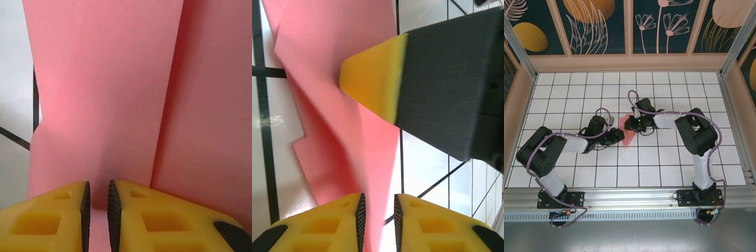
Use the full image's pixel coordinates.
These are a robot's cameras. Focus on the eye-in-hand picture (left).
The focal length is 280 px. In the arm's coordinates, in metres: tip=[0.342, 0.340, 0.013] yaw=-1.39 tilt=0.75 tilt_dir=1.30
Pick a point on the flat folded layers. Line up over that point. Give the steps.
Flat folded layers: at (103, 62)
Where the gripper would land: (101, 194)
Error right in the picture ≈ 0.002 m
Error up in the picture ≈ 0.044 m
Picture right, in the arm's axes = (cos(yaw), sin(yaw)) = (cos(-1.39), sin(-1.39)) = (0.180, -0.984)
Picture up, in the arm's axes = (-sin(yaw), cos(yaw)) = (0.984, 0.180)
Move = error right × picture right + error up × picture up = 0.002 × (0.180, -0.984) + 0.044 × (0.984, 0.180) = (0.044, 0.006) m
New position = tip + move = (0.342, 0.340) + (0.044, 0.006) = (0.386, 0.346) m
Length of the move = √(0.044² + 0.006²) = 0.044 m
Lined up already (within 0.02 m)? 0.044 ≥ 0.02, so no
